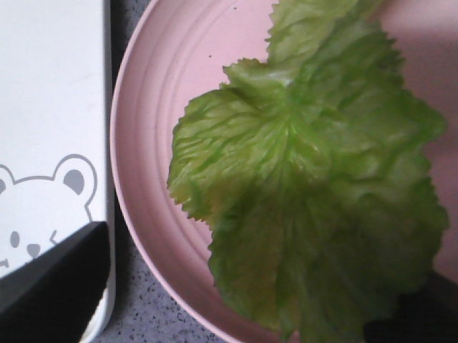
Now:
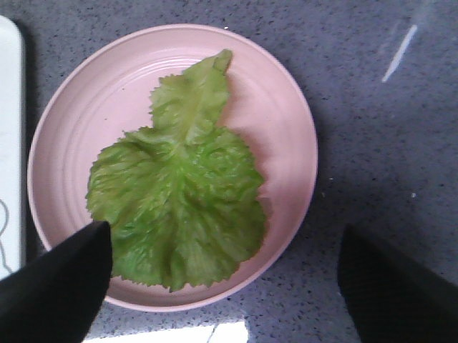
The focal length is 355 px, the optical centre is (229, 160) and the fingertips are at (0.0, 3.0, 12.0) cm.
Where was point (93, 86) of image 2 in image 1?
[193, 5]
